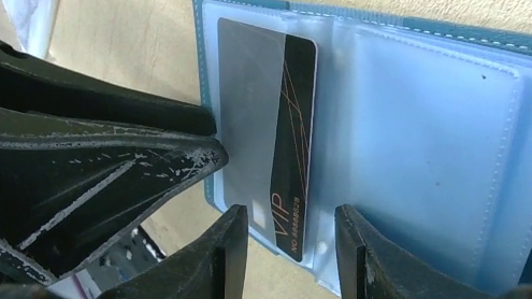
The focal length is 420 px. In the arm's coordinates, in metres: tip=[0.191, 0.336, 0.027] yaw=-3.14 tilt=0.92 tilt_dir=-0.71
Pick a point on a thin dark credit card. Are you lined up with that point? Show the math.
Thin dark credit card: pixel (293, 127)
Spot straight below the gripper: (304, 207)
Gap right in the picture: about -0.004 m
Gap up in the picture: about 0.029 m
Picture right, in the arm's axes = (cos(yaw), sin(yaw)) = (cos(-3.14), sin(-3.14)) = (-1.000, -0.002)
Picture up, in the arm's axes = (-sin(yaw), cos(yaw)) = (0.002, -1.000)
Move = gap right * picture right + gap up * picture up = -0.004 * (-1.000, -0.002) + 0.029 * (0.002, -1.000) = (0.004, -0.029) m
New position = tip + move = (0.191, 0.336) + (0.004, -0.029) = (0.195, 0.307) m
Distance to move = sqrt(0.004^2 + (-0.029)^2) = 0.029 m
Lined up (within 0.02 m)? 0.029 >= 0.02, so no
